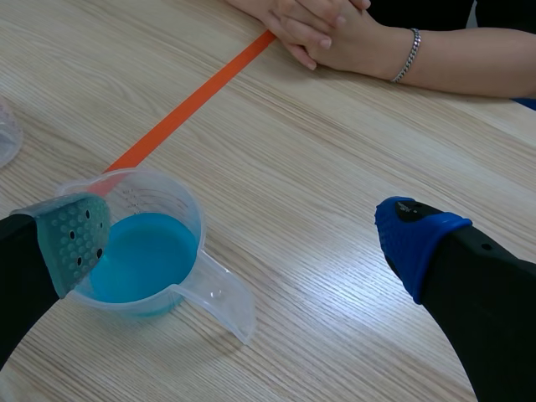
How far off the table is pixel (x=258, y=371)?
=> 0.0 centimeters.
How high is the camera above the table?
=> 28.3 centimeters.
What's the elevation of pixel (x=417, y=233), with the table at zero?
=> 20.6 centimeters.
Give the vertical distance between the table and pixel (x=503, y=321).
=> 22.1 centimeters.
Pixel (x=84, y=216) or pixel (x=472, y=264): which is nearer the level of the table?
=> Pixel (x=84, y=216).
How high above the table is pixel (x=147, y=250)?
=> 2.1 centimeters.
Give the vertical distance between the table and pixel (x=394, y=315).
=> 0.0 centimeters.
